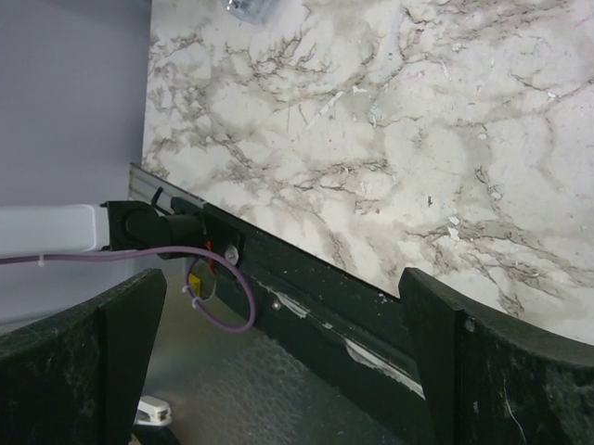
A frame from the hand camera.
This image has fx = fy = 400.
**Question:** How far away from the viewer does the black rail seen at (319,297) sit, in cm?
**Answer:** 44.0

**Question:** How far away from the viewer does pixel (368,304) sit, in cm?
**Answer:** 39.2

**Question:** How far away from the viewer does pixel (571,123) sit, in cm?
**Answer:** 26.0

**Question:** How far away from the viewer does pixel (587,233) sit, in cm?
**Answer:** 25.7

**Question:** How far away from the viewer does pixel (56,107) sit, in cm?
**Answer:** 67.9

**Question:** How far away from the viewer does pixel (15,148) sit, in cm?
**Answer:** 66.0

